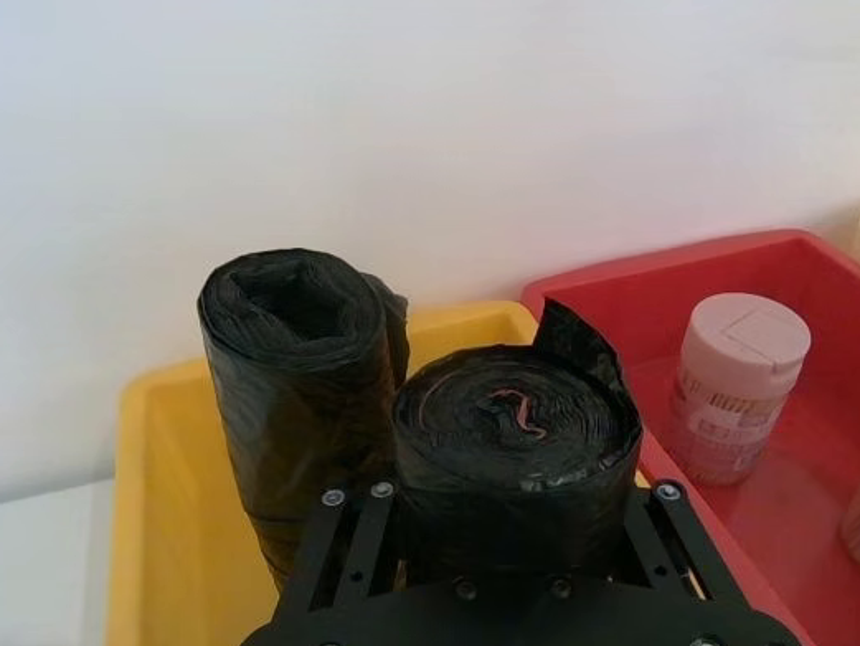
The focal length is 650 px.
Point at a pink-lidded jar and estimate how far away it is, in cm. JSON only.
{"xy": [745, 347], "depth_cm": 28.1}
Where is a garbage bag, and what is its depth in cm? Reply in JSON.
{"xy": [517, 438], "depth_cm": 12.8}
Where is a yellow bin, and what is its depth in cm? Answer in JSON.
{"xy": [190, 590], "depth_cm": 25.4}
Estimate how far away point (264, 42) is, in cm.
21.7
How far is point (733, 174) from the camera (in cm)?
34.0
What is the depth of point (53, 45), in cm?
19.5
